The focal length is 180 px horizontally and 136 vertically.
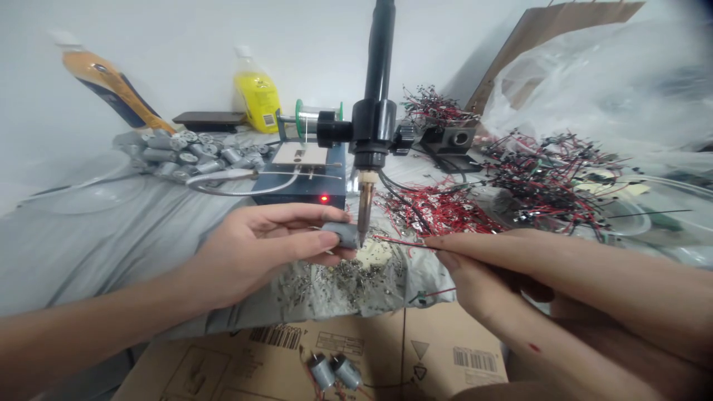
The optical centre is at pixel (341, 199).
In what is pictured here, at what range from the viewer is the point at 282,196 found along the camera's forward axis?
8.28 inches

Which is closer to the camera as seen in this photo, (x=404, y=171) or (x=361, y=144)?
(x=361, y=144)

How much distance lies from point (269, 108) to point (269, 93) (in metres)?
0.038

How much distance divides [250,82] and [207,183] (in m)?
0.292

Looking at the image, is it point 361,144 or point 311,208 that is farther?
point 311,208

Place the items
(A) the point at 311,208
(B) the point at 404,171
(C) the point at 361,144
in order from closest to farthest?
(C) the point at 361,144
(A) the point at 311,208
(B) the point at 404,171

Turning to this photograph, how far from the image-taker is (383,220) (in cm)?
25.5

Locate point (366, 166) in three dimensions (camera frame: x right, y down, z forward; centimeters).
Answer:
(1.6, -2.8, 11.1)

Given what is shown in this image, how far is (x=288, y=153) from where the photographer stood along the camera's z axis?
0.740 feet

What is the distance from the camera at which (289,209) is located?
138 mm

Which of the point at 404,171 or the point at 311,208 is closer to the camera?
the point at 311,208

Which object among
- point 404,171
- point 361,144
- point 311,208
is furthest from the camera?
point 404,171

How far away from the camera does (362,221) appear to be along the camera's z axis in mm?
117

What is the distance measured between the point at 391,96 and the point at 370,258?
1.752 feet

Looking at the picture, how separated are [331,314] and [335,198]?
15.3 cm

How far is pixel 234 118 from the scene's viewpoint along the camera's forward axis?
1.460 ft

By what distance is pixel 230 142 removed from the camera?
15.65 inches

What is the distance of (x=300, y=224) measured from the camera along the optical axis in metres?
0.161

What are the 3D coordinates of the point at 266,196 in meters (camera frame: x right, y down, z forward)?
(-0.090, -0.004, 0.213)

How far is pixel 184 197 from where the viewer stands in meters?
0.282

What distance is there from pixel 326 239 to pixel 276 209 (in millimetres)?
51

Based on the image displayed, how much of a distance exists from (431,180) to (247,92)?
0.444m

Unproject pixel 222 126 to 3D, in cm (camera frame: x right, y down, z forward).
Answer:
(-30.4, -25.0, 45.2)
